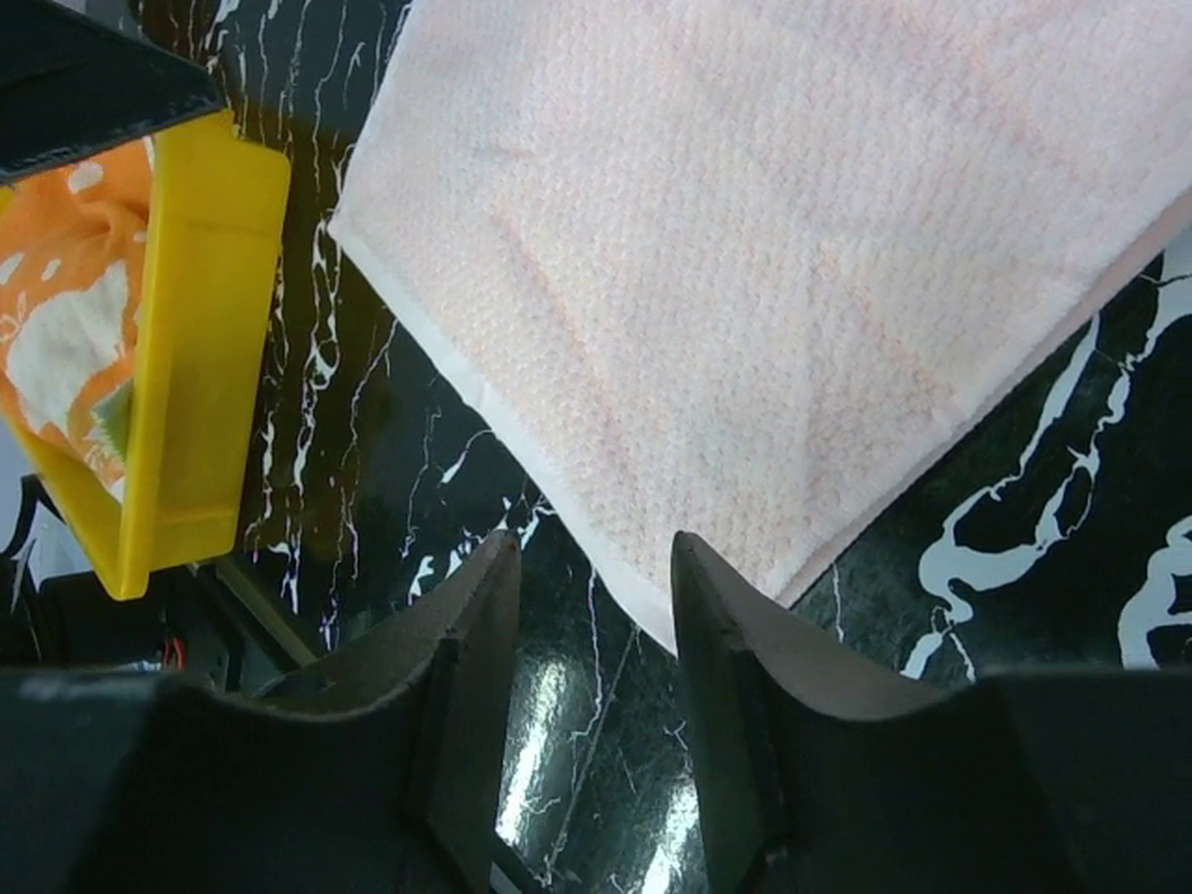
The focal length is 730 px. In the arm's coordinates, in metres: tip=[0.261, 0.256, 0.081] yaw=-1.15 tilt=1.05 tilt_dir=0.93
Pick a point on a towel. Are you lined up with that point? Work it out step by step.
Towel: pixel (731, 256)
Going straight down, the gripper lands at: (750, 524)
Offset right in the picture: about -0.002 m
Offset up in the picture: about 0.071 m
Picture right, in the arm's axes = (cos(yaw), sin(yaw)) = (cos(-1.15), sin(-1.15)) = (0.408, -0.913)
Picture up, in the arm's axes = (-sin(yaw), cos(yaw)) = (0.913, 0.408)
Move = offset right * picture right + offset up * picture up = -0.002 * (0.408, -0.913) + 0.071 * (0.913, 0.408) = (0.064, 0.031) m
Target = tip + move = (0.261, 0.256) + (0.064, 0.031) = (0.325, 0.287) m
Distance to move = sqrt(0.064^2 + 0.031^2) = 0.071 m
Lined up (within 0.02 m)? 0.071 >= 0.02, so no
